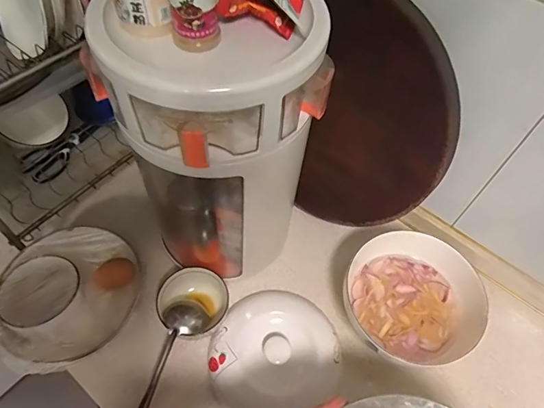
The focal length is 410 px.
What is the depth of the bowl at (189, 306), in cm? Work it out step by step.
Edges: (156, 302), (228, 302)
True size ≈ 11.1 cm
Apparent size = 228 - 156 = 72 px
Depth = focal length · true size / apparent size = 410 · 11.1 / 72 = 63.2 cm
